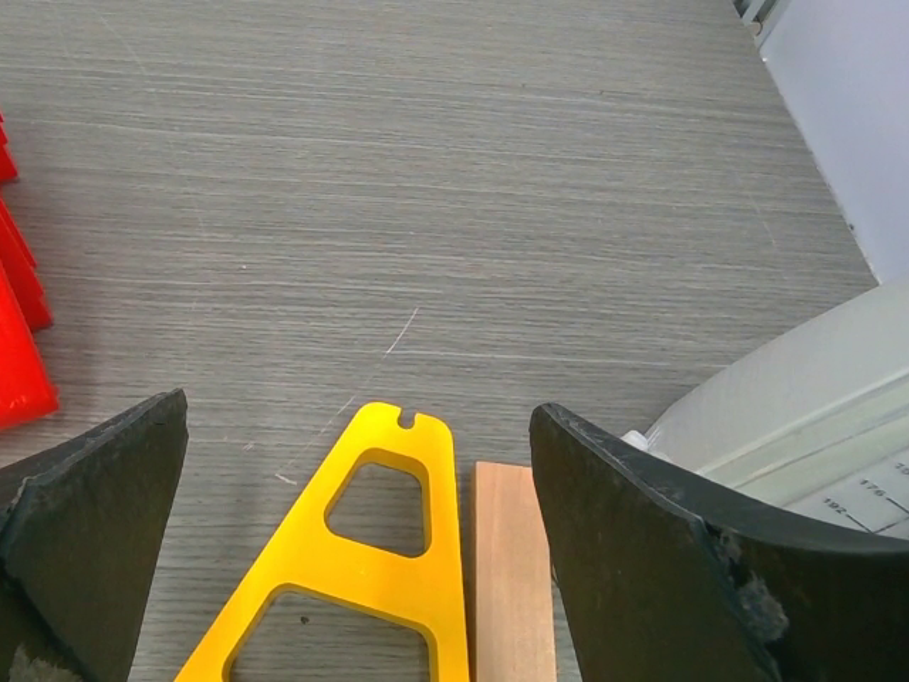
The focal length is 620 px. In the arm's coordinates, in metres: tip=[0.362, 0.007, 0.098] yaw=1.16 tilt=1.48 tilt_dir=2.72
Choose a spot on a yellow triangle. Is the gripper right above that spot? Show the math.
Yellow triangle: pixel (406, 590)
Going straight down, the gripper lands at: (341, 523)
Offset right in the picture ≈ 0.021 m
Offset up in the picture ≈ -0.026 m
Picture right, in the arm's axes = (cos(yaw), sin(yaw)) = (cos(1.16), sin(1.16)) = (0.399, 0.917)
Picture up, in the arm's axes = (-sin(yaw), cos(yaw)) = (-0.917, 0.399)
Move = offset right × picture right + offset up × picture up = 0.021 × (0.399, 0.917) + (-0.026) × (-0.917, 0.399) = (0.032, 0.009) m
Target = tip + move = (0.362, 0.007) + (0.032, 0.009) = (0.394, 0.016) m
Distance to move = √(0.032² + 0.009²) = 0.033 m
Lined up (within 0.02 m)? 0.033 ≥ 0.02, so no
